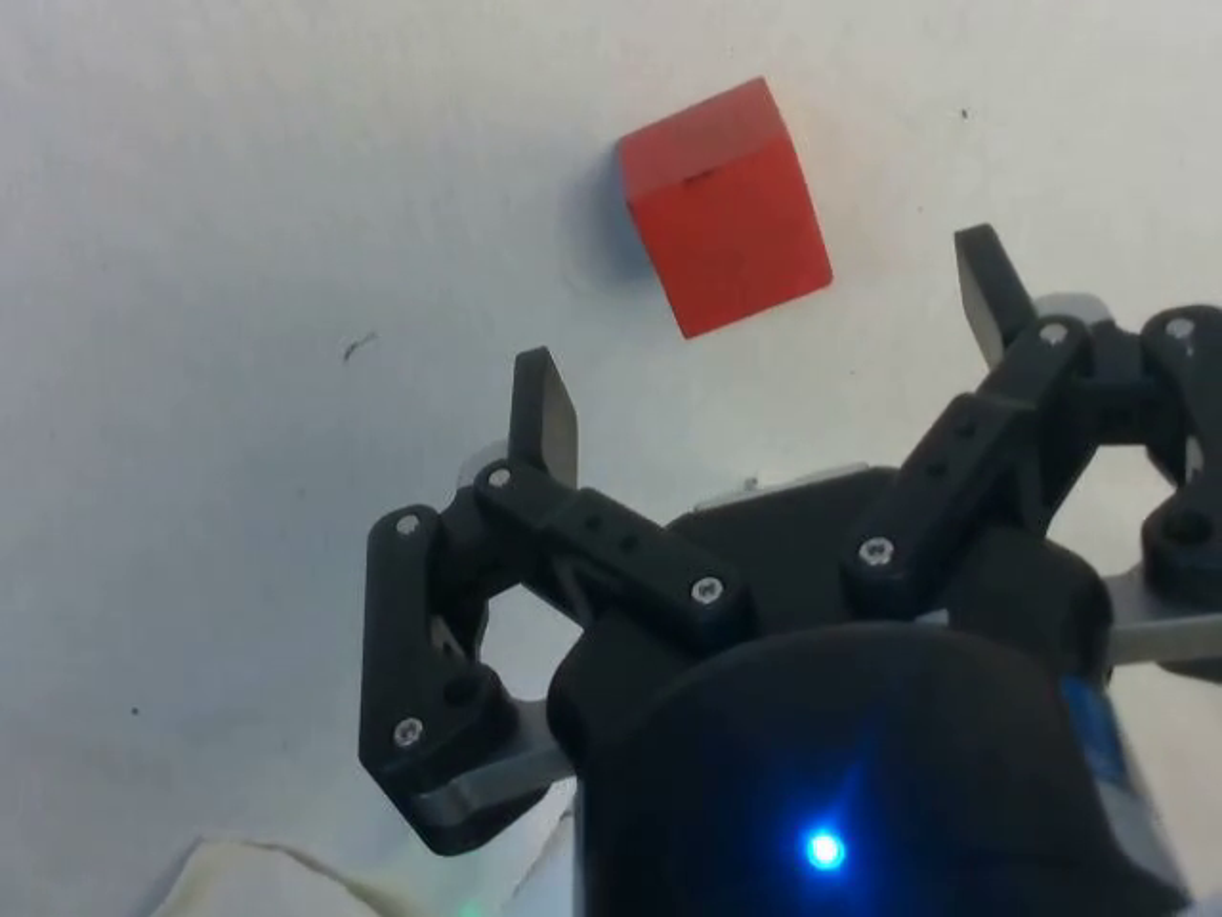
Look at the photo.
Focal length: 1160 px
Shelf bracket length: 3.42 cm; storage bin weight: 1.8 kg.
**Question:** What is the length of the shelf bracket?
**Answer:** The shelf bracket is 3.42 cm long.

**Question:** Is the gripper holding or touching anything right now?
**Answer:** No, the gripper's fingers are open and holding nothing.

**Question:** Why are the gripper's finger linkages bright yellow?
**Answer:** They aren't yellow; the gripper's finger linkages are black.

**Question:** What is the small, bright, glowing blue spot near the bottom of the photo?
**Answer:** A light on the gripper

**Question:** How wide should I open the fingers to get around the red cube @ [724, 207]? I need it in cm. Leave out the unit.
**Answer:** 4.9

